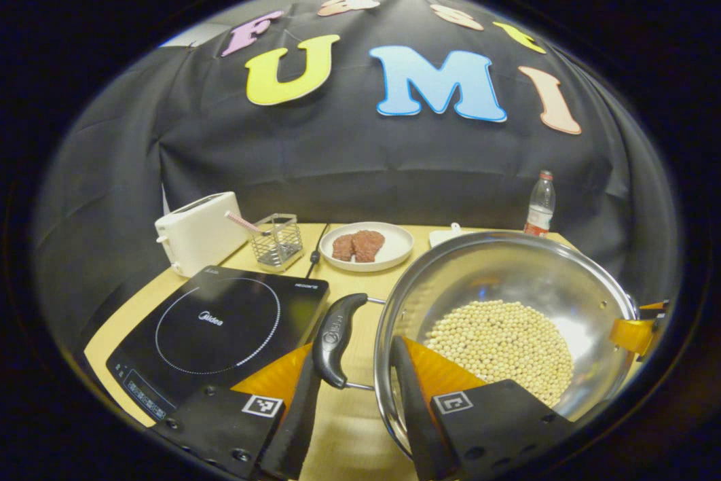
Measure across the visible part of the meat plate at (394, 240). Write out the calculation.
True size ≈ 21.5 cm
Edges: (319, 246), (412, 246)
Apparent size = 412 - 319 = 93 px
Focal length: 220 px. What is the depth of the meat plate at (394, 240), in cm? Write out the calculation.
Depth = focal length * true size / apparent size = 220 * 21.5 / 93 = 50.9 cm
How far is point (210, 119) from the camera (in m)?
0.519
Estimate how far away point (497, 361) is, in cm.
14.6
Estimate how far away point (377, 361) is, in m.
0.106
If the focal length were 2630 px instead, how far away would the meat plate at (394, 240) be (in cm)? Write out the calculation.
Depth = focal length * true size / apparent size = 2630 * 21.5 / 93 = 608.0 cm
